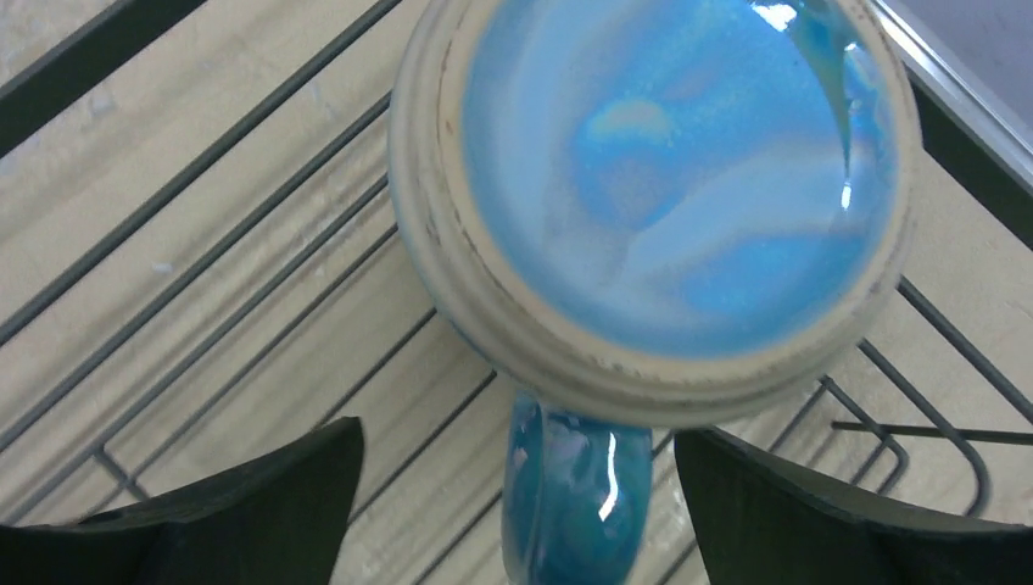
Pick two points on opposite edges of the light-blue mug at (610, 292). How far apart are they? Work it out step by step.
Physical size ≈ 7.0 cm
Endpoints: (431, 292), (889, 292)
Apparent size = 889 − 431 = 458 px
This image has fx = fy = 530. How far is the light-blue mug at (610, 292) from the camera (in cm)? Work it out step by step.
Distance from the camera = focal length × physical size ÷ apparent size = 530 × 7.0 ÷ 458 = 8.1 cm
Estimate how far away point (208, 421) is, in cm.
19.3
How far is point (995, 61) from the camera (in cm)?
26.1
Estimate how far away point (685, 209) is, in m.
0.078
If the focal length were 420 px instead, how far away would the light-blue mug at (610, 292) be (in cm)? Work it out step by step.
Distance from the camera = focal length × physical size ÷ apparent size = 420 × 7.0 ÷ 458 = 6.4 cm
